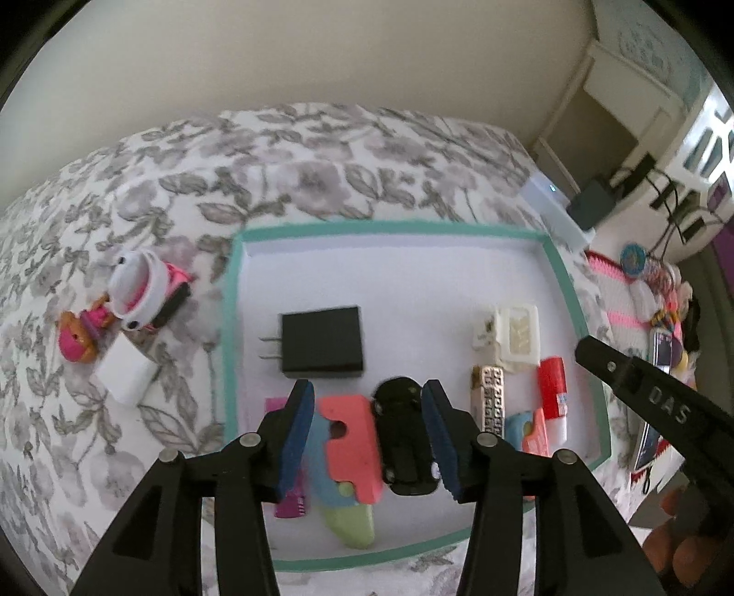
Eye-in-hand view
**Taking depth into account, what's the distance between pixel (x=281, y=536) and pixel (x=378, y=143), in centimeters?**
39.6

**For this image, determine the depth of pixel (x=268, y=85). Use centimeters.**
30.9

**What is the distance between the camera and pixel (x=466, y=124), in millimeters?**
363

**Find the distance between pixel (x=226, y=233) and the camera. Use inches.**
8.7

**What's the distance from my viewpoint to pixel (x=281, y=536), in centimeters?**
13.8

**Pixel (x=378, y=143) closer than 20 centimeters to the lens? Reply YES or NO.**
NO

